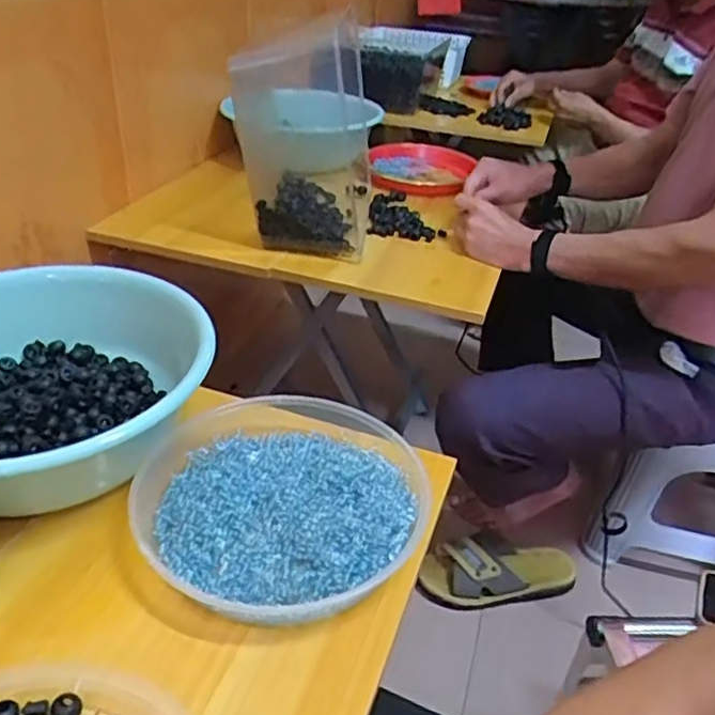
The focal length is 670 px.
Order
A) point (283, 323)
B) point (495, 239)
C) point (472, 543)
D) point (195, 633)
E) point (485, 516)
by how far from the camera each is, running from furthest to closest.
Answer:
point (283, 323), point (485, 516), point (472, 543), point (495, 239), point (195, 633)

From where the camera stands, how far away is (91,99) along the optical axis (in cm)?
89.3

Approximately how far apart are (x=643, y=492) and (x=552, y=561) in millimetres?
185

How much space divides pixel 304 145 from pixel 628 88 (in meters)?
0.690

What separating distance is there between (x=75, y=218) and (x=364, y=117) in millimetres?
538

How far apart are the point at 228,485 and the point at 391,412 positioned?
35.05 inches

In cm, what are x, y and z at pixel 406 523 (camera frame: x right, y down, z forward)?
(3.7, 12.6, 50.6)

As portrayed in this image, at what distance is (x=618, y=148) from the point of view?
3.427 feet

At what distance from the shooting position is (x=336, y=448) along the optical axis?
1.924 feet

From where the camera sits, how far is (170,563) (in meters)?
0.487

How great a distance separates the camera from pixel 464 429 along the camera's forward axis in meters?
0.840

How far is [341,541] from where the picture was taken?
1.627 ft

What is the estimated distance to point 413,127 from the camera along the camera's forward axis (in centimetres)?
148.9

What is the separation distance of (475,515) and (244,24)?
94.9 cm

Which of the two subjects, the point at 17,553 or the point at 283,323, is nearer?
the point at 17,553

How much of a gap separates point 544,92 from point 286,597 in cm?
135.7

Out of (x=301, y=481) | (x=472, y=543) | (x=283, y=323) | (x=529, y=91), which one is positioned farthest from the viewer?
(x=529, y=91)

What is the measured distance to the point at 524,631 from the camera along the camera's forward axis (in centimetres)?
102.2

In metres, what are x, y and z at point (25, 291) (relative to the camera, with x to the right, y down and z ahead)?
(-0.317, -0.063, 0.633)

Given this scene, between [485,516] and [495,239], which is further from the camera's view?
[485,516]

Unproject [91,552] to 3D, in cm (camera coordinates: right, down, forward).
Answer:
(-20.4, 14.9, 50.5)

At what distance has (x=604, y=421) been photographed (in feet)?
2.939

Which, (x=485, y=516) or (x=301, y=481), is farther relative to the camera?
(x=485, y=516)
